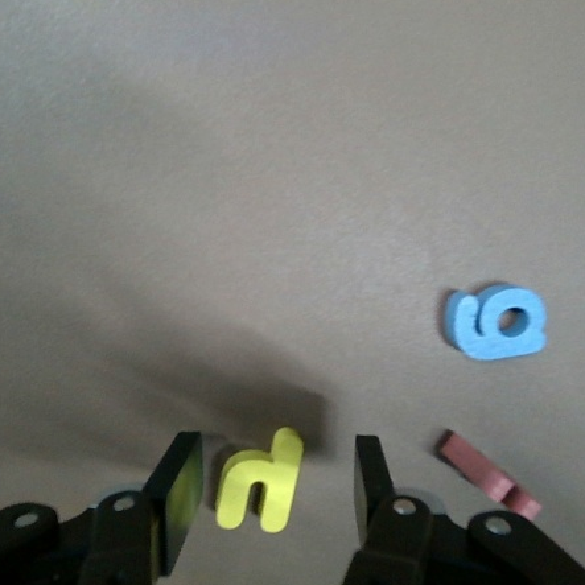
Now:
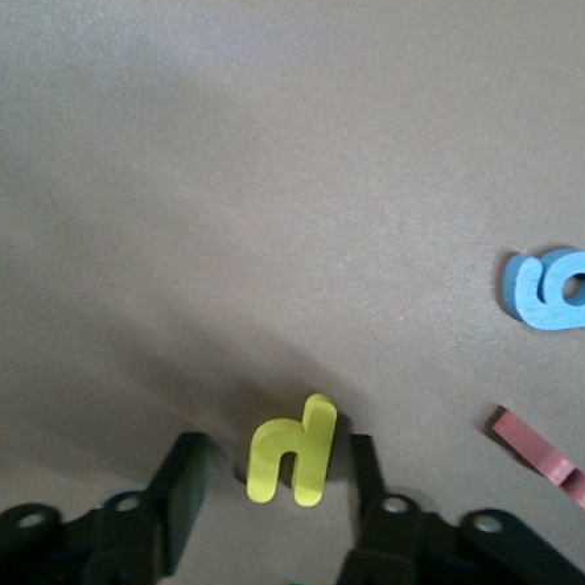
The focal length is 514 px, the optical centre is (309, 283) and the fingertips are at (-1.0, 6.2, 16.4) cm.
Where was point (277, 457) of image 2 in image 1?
[247, 486]
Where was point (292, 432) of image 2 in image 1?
[261, 463]
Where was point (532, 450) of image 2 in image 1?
[476, 470]
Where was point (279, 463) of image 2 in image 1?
[248, 492]
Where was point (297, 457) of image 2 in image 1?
[265, 486]
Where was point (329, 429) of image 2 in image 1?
[296, 460]
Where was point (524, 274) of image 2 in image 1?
[463, 310]
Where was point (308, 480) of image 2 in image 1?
[274, 507]
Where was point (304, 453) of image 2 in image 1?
[271, 482]
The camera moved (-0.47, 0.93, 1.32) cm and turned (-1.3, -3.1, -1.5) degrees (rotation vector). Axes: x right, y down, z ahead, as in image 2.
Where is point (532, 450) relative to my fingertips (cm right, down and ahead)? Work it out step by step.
Same point in image 1: (476, 470)
Lens distortion: small
Corrected for the turn = (476, 470) rotated by (1.3, 3.1, 1.5) degrees = (501, 465)
Parallax in x = 501 - 532 = -31 px
Pixels from centre = 501 - 309 = 192 px
Depth = (focal length × move right - pixels from centre × move ahead) / parallax = (514 × (-0.47) - 192 × 1.32) / (-31) = (-241.58 - 253.44) / (-31) = -495.02 / (-31) = 16.0 cm
Right of the camera = (x - centre x) × depth / focal length = (532 - 309) × 16.0 / 514 = 6.9 cm
Down from the camera = (y - centre y) × depth / focal length = (450 - 283) × 16.0 / 514 = 5.2 cm
From the fingertips = (right, down, depth) - fingertips = (6.9, 5.2, 16.0) - (-1.0, 6.2, 16.4) = (7.9, -1.0, -0.4) cm
Would the fingertips close on that exact spot? no
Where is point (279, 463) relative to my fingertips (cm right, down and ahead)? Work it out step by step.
Same point in image 1: (248, 492)
Lens distortion: small, but the shift is too small to rely on once the turn is undone
Depth by eye ≈ 15.8 cm
Right of the camera = (x - centre x) × depth / focal length = (279 - 309) × 15.8 / 514 = -0.9 cm
Down from the camera = (y - centre y) × depth / focal length = (463 - 283) × 15.8 / 514 = 5.5 cm
From the fingertips = (right, down, depth) - fingertips = (-0.9, 5.5, 15.8) - (-1.0, 6.2, 16.4) = (0.1, -0.7, -0.6) cm
Would the fingertips close on that exact spot? yes
